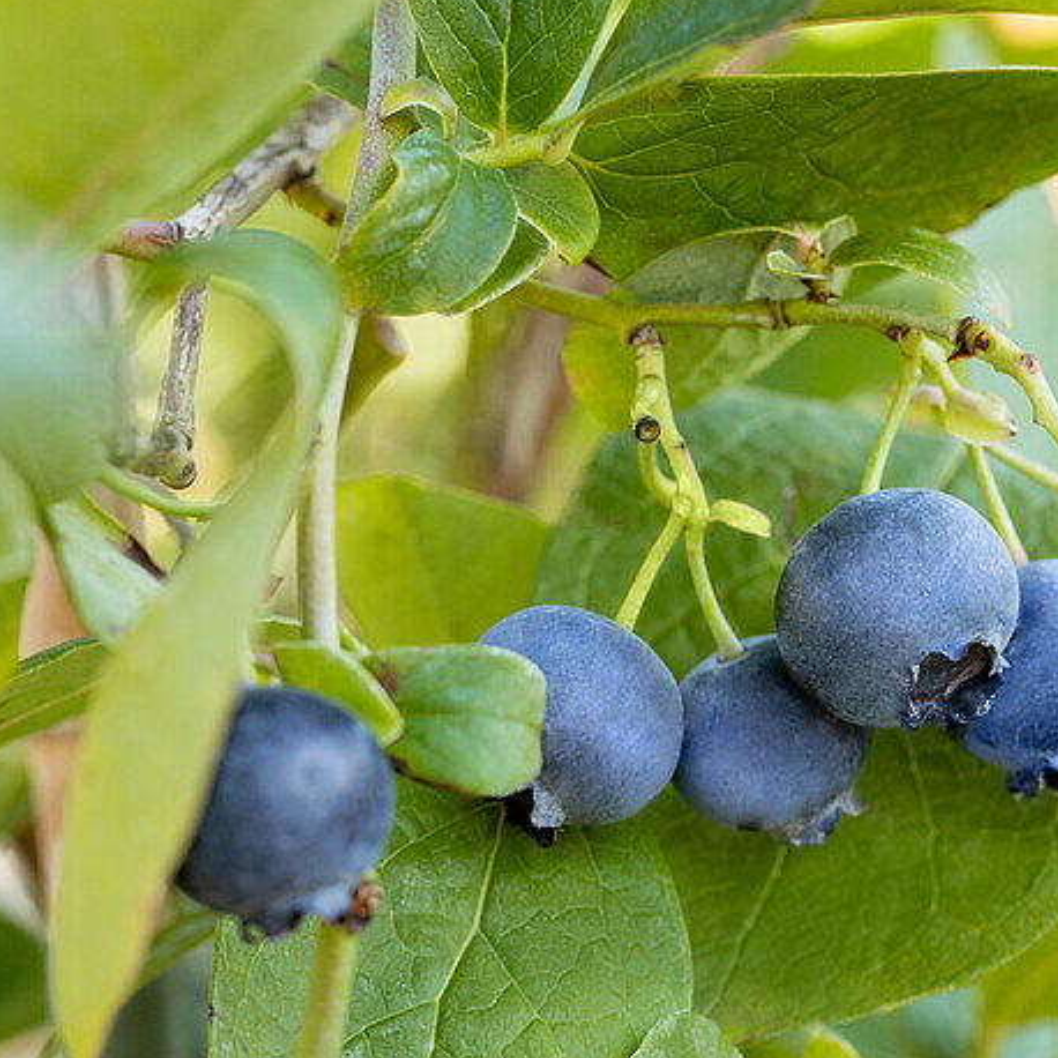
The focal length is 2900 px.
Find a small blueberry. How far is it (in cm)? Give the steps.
Pixel: (765, 749)
Endpoints: (691, 671), (835, 825)
Size in the image = sqrt((835 - 691)^2 + (825 - 671)^2) = 211 px
Actual size: about 1.4 cm
Distance = focal length * actual size / size in the image = 2900 * 1.4 / 211 = 19.2 cm
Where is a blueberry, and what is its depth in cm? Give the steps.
Pixel: (292, 811)
Endpoints: (252, 929), (329, 701)
Size in the image = sqrt((329 - 252)^2 + (929 - 701)^2) = 241 px
Actual size: about 1.3 cm
Distance = focal length * actual size / size in the image = 2900 * 1.3 / 241 = 15.6 cm
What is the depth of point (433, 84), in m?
0.188
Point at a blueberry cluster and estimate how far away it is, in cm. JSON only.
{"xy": [788, 712], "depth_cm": 19.8}
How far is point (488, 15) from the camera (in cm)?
18.7
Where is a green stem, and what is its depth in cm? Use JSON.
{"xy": [892, 326], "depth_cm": 19.4}
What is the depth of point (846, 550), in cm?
19.3
